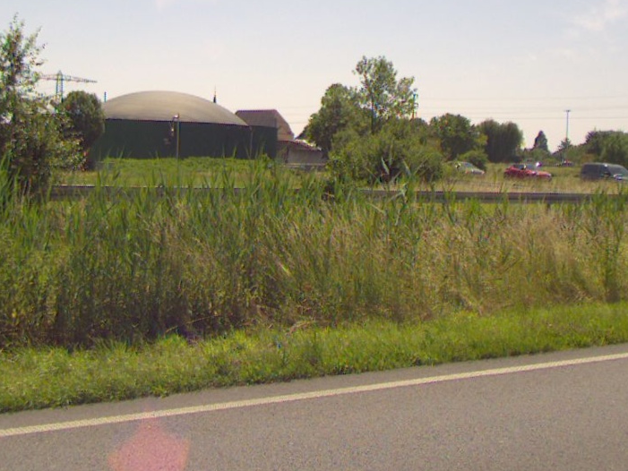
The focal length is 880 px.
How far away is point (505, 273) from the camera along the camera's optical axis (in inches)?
455

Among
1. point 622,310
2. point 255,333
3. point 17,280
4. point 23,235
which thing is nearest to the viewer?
point 17,280

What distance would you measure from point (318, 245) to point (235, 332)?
243 cm

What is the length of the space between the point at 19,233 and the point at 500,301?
18.6 ft

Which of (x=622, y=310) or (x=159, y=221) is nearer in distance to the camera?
(x=159, y=221)

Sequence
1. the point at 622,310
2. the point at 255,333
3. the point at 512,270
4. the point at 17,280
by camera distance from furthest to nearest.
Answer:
the point at 512,270
the point at 622,310
the point at 255,333
the point at 17,280

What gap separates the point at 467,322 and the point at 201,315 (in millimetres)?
2611

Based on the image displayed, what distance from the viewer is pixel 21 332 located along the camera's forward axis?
302 inches

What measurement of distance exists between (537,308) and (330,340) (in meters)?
3.07

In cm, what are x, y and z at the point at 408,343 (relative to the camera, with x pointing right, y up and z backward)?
(82, -92, -814)

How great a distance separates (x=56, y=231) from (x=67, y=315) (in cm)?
192

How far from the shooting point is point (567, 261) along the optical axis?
12.4 m

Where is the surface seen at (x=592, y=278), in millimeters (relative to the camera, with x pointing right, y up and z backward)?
(3774, -553, -12771)

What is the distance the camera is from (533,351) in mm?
8449

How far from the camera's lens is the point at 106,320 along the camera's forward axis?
27.1 feet

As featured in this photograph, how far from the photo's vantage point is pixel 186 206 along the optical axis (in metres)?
9.49

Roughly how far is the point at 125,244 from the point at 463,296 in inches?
178

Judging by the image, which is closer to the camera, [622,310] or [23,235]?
[23,235]

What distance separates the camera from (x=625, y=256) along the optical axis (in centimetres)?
1303

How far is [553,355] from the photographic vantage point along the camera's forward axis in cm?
825

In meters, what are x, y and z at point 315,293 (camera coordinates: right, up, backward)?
(0.00, -0.60, -9.75)

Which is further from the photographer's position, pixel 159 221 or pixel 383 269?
pixel 383 269

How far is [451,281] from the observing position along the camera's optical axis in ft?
37.1
